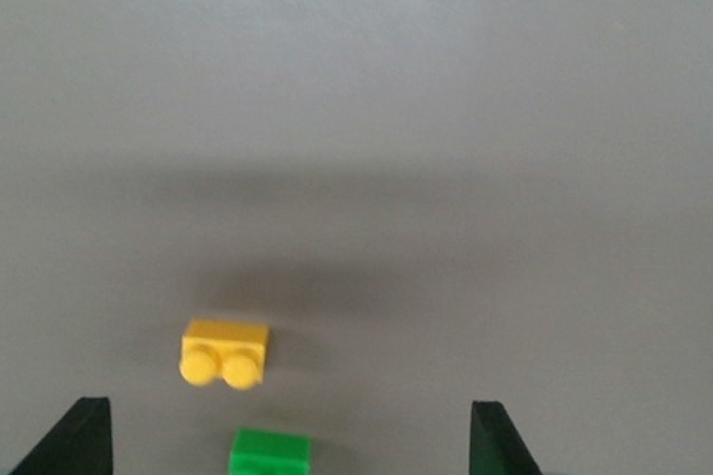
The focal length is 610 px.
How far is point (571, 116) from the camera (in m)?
0.475
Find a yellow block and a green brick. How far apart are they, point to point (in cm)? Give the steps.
Yellow block: pixel (218, 348), depth: about 46.2 cm
Green brick: pixel (270, 463), depth: about 48.1 cm
Gap in the image plane: about 10.4 cm
Depth gap = 48.1 - 46.2 = 1.9 cm
Total distance = sqrt(gap in the image plane^2 + depth gap^2) = sqrt(10.4^2 + 1.9^2) = 10.6 cm
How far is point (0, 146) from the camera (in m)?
0.467
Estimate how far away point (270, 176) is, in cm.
47.8
